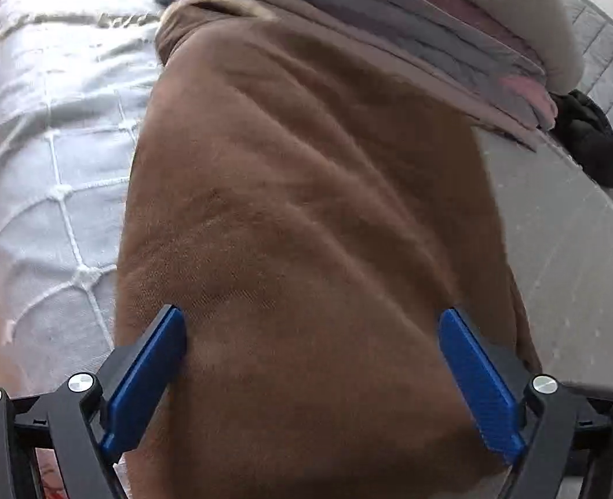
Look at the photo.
The real-world distance between the spot at (288, 259) and the bed @ (47, 161) is approximately 8.9 in.
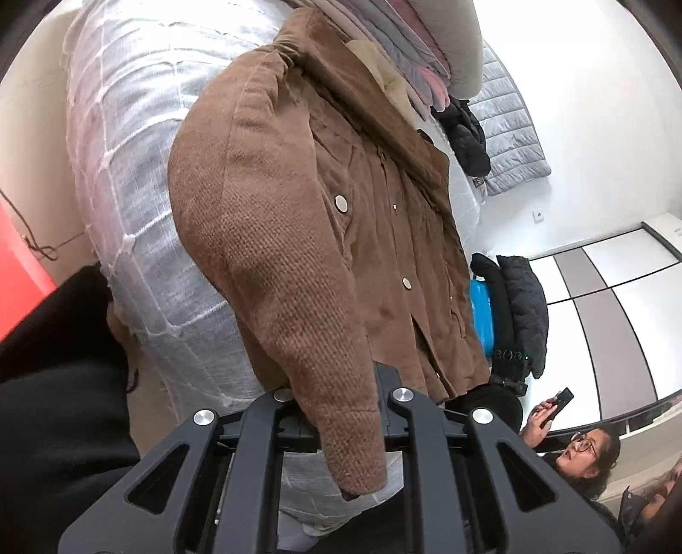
The real-world distance between the spot at (188, 165) and the blue suitcase @ (482, 315) is approximately 35.0 in.
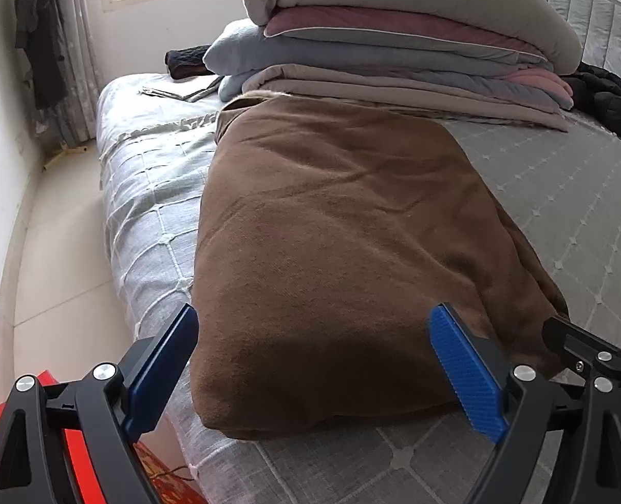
The real-world distance between the spot at (91, 150) and the folded brown garment @ (345, 235) is approximately 81.0 in.
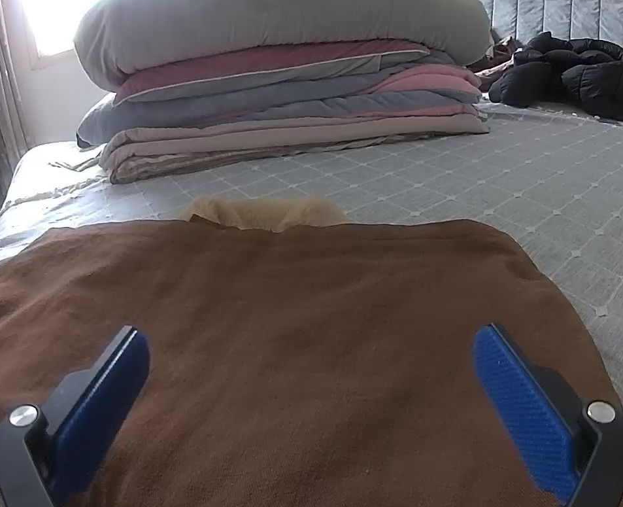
The real-world distance between the spot at (357, 108) and the black puffer jacket @ (580, 78) is approximately 29.6 in.
